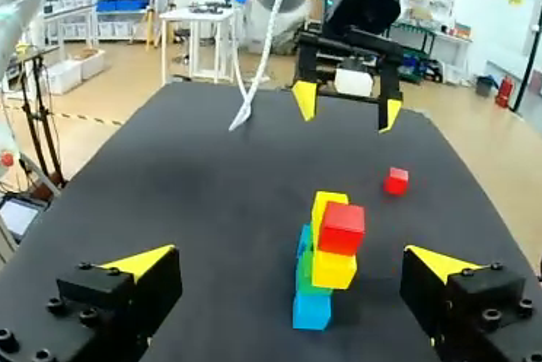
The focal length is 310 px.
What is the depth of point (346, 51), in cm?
35.1
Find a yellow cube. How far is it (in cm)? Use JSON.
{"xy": [332, 270], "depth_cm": 22.3}
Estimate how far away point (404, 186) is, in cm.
44.6
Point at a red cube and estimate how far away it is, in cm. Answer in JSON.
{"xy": [343, 219], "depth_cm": 22.3}
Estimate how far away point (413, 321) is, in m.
0.261
